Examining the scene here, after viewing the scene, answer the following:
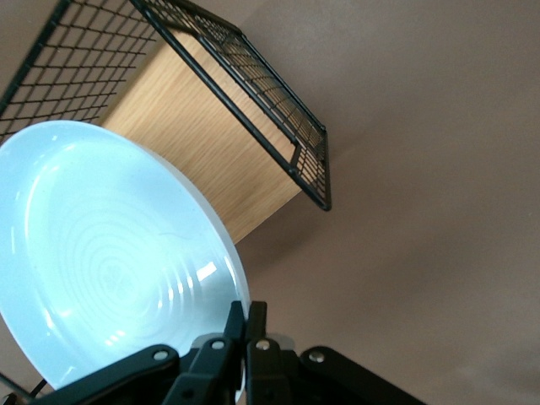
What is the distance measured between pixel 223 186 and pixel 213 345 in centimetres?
17.2

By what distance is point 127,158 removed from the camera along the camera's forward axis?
163mm

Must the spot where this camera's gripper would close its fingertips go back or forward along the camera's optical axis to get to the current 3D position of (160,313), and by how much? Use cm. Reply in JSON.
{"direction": "forward", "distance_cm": 3.2}

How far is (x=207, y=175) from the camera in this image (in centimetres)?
27.3

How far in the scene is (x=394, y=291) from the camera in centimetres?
46.0

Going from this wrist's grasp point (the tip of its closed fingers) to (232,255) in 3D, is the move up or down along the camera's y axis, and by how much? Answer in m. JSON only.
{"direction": "up", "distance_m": 0.037}

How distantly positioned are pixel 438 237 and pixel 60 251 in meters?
0.411

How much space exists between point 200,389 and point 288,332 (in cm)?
45.5

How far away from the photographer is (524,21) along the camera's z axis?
12.80 inches

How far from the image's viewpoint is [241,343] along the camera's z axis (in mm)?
125

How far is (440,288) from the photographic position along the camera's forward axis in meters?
0.448

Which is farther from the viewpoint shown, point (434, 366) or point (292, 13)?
point (434, 366)

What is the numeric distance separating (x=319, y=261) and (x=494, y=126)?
267 millimetres

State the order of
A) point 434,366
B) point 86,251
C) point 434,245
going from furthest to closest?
1. point 434,366
2. point 434,245
3. point 86,251

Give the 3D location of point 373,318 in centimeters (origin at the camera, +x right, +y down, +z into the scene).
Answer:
(15.0, 17.0, 48.2)

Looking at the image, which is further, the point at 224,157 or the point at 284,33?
the point at 284,33

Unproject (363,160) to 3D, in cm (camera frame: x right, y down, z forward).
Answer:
(11.2, -5.3, 40.1)

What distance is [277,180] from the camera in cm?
26.6

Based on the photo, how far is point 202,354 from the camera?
11.3cm

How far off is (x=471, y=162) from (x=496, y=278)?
169mm

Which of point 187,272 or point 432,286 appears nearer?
point 187,272

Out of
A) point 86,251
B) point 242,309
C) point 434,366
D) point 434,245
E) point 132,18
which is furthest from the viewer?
point 434,366

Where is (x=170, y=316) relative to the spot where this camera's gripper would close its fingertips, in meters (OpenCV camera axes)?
(-0.050, 0.007, 0.030)

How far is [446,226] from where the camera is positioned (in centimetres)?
41.4

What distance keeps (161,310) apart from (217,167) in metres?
0.122

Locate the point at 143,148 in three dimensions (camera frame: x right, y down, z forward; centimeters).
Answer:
(-5.7, -2.4, 14.3)

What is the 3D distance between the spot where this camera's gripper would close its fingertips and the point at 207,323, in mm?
31
